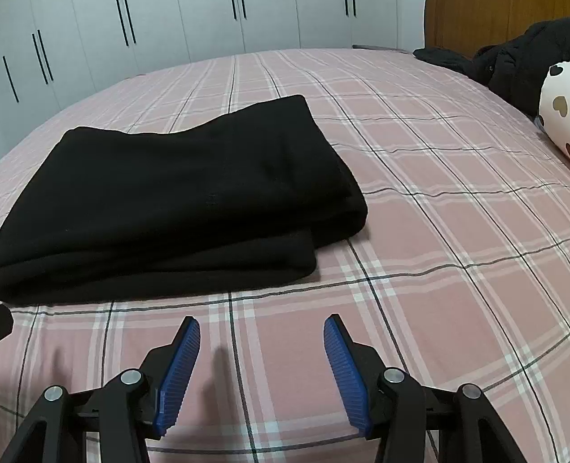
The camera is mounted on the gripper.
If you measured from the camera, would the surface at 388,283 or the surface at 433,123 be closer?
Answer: The surface at 388,283
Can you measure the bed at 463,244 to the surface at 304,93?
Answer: 37.5 centimetres
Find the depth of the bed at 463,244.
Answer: 17.6 centimetres
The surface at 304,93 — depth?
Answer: 44.2 centimetres
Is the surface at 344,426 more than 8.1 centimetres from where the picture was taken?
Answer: Yes
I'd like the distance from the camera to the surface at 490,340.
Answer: 12.1 centimetres
